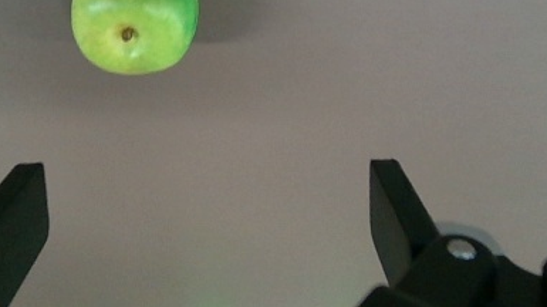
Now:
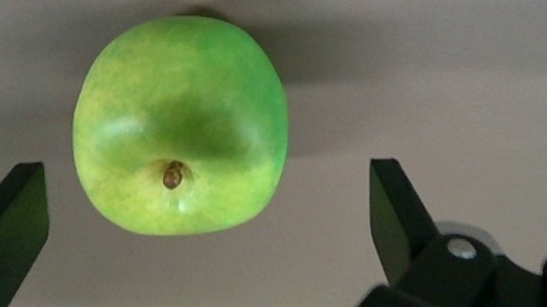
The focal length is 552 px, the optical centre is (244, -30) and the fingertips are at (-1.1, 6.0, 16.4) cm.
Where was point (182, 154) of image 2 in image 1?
[132, 20]
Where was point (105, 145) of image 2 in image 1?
[89, 14]
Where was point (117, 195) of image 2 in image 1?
[95, 43]
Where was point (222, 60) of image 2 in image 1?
out of view
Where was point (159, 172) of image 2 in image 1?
[120, 31]
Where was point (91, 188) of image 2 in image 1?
[80, 40]
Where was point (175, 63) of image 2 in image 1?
out of view
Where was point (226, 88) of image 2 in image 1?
out of view
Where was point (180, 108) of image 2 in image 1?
out of view
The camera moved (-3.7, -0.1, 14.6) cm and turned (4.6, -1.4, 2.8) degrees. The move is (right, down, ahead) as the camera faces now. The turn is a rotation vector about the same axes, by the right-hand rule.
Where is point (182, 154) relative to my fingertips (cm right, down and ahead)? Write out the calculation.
In image 1: (132, 20)
Lens distortion: small
Without the rotation = (132, 20) rotated by (-4.6, 1.4, -2.8) degrees = (149, 70)
Parallax in y = 70 - 154 = -84 px
Pixels from centre = 70 - (-30) = 100 px
Depth = (focal length * move down - pixels from centre * move ahead) / parallax = (552 * (-0.1) - 100 * 14.6) / (-84) = (-55.2 - 1460) / (-84) = -1515.2 / (-84) = 18.0 cm
Right of the camera = (x - centre x) * depth / focal length = (182 - 244) * 18.0 / 552 = -2.0 cm
Down from the camera = (y - centre y) * depth / focal length = (154 - (-30)) * 18.0 / 552 = 6.0 cm
From the fingertips = (right, down, depth) - fingertips = (-2.0, 6.0, 18.0) - (-1.1, 6.0, 16.4) = (-0.9, 0.0, 1.6) cm
Between the fingers? no
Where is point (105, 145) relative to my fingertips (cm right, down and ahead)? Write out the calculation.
In image 1: (89, 14)
Lens distortion: small
Without the rotation = (89, 14) rotated by (-4.6, 1.4, -2.8) degrees = (105, 66)
Parallax in y = 66 - 145 = -79 px
Pixels from centre = 66 - (-30) = 96 px
Depth = (focal length * move down - pixels from centre * move ahead) / parallax = (552 * (-0.1) - 96 * 14.6) / (-79) = (-55.2 - 1401.6) / (-79) = -1456.8 / (-79) = 18.4 cm
Right of the camera = (x - centre x) * depth / focal length = (105 - 244) * 18.4 / 552 = -4.6 cm
Down from the camera = (y - centre y) * depth / focal length = (145 - (-30)) * 18.4 / 552 = 5.8 cm
From the fingertips = (right, down, depth) - fingertips = (-4.6, 5.8, 18.4) - (-1.1, 6.0, 16.4) = (-3.5, -0.2, 2.0) cm
Between the fingers? no
